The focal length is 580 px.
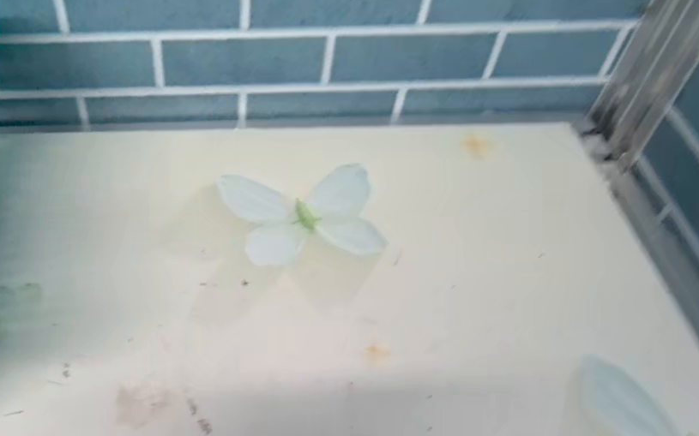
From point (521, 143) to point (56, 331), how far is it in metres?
0.352

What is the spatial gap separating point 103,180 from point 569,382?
0.308m

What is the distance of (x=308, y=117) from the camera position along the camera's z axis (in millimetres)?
493

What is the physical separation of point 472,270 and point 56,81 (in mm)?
322

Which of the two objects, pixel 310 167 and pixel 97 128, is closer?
pixel 310 167

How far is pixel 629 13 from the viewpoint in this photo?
50.5 cm

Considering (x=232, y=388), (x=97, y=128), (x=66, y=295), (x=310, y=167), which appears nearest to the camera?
(x=232, y=388)

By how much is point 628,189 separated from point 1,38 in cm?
47.1

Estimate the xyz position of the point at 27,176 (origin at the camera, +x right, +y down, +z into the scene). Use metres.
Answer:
(-0.221, -0.028, 0.374)

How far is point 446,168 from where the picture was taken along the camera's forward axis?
0.447 metres

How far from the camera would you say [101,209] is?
365mm

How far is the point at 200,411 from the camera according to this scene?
278 millimetres

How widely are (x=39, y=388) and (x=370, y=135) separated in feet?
0.953

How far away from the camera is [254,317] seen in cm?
32.7

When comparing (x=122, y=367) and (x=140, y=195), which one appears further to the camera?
(x=140, y=195)

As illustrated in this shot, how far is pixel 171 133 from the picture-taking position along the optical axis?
42.9 cm

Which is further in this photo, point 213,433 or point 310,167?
point 310,167

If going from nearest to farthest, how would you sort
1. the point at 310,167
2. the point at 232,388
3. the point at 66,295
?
1. the point at 232,388
2. the point at 66,295
3. the point at 310,167

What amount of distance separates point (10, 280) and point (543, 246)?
0.332 m

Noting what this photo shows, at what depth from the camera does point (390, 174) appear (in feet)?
1.419

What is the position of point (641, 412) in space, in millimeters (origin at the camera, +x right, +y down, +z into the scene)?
(148, 98, 329)

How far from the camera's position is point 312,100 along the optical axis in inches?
19.23

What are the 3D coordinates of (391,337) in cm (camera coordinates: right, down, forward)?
(2.2, 6.5, 33.5)
